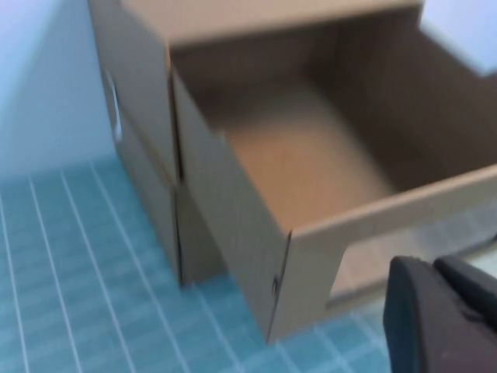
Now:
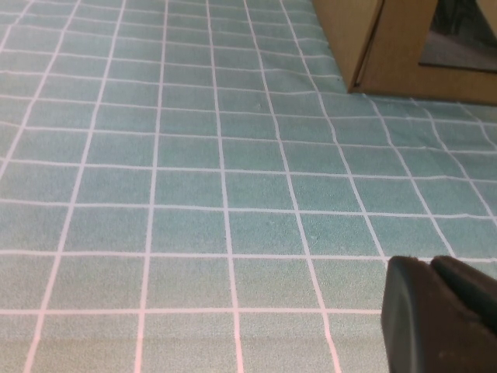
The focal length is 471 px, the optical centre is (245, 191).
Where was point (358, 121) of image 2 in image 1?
[194, 317]
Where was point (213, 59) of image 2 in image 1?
[63, 300]
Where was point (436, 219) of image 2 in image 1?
out of view
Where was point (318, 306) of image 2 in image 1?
out of view
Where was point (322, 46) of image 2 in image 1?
[150, 241]
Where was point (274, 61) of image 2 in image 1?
[115, 278]
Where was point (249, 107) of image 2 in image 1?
[105, 344]
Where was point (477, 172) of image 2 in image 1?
[287, 330]
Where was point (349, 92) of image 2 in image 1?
[180, 285]
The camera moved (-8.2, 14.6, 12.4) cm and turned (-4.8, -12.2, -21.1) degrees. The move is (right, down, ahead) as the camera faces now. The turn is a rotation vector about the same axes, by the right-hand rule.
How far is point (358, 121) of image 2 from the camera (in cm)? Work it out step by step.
Same point in image 1: (194, 317)
Lens distortion: small
Without the rotation = (194, 317) rotated by (4.8, 12.2, 21.1) degrees = (259, 267)
Disparity in y = 267 − 121 = 146 px
Pixels from centre = 267 − 191 = 76 px
Depth = (focal length × move down − pixels from centre × move ahead) ÷ disparity = (471 × 14.6 − 76 × 12.4) ÷ 146 = (6876.6 − 942.4) ÷ 146 = 5934.2 ÷ 146 = 40.6 cm
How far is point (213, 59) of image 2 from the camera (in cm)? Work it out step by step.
Same point in image 1: (63, 300)
Lens distortion: small
Without the rotation = (63, 300) rotated by (4.8, 12.2, 21.1) degrees = (153, 205)
Disparity in y = 205 − 59 = 146 px
Pixels from centre = 205 − 191 = 14 px
Depth = (focal length × move down − pixels from centre × move ahead) ÷ disparity = (471 × 14.6 − 14 × 12.4) ÷ 146 = (6876.6 − 173.6) ÷ 146 = 6703 ÷ 146 = 45.9 cm
